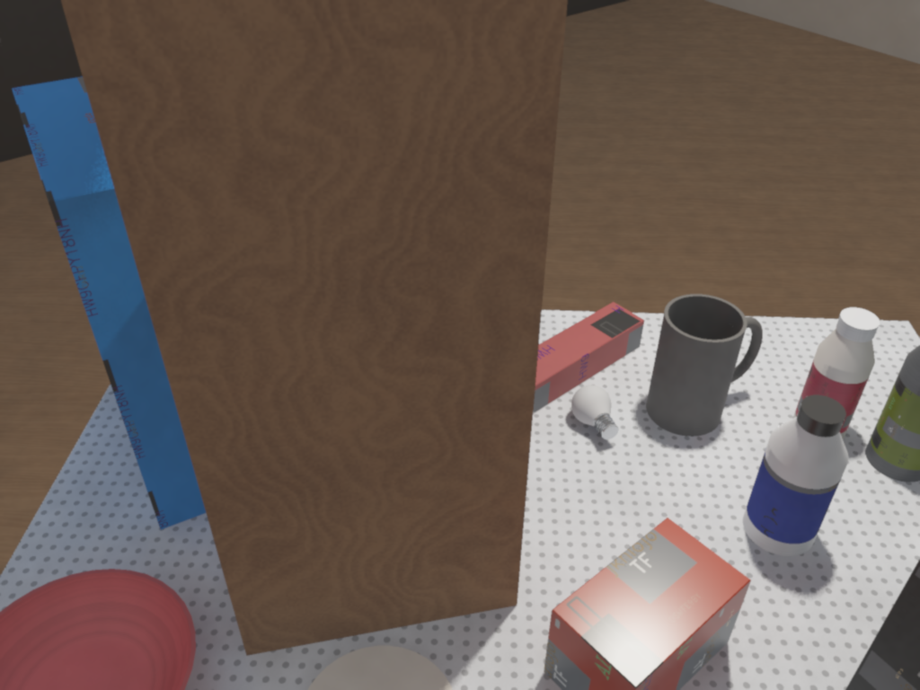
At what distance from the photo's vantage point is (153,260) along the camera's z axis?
37.3 cm

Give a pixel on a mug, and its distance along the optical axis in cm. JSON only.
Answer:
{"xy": [698, 362], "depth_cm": 69.1}

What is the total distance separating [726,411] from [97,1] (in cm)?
63.1

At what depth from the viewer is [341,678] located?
555 millimetres

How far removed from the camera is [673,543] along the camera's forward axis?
0.559 meters

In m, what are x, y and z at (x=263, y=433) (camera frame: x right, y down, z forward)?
(-0.107, 0.048, 0.450)

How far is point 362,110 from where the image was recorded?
0.351 meters

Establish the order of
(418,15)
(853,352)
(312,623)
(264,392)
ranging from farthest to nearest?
(853,352) → (312,623) → (264,392) → (418,15)

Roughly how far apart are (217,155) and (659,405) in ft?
1.645

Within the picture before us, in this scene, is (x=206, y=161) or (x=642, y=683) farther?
(x=642, y=683)

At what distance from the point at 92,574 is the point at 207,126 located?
38.5 cm

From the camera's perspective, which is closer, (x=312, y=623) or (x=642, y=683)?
(x=642, y=683)

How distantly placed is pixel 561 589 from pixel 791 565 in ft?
0.590

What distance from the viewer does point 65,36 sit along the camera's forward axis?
247.6 cm

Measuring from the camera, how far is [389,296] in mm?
413

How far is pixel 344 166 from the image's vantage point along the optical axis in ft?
1.196

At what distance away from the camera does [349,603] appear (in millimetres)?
561

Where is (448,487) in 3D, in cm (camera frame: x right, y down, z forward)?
(-0.7, 8.8, 51.0)
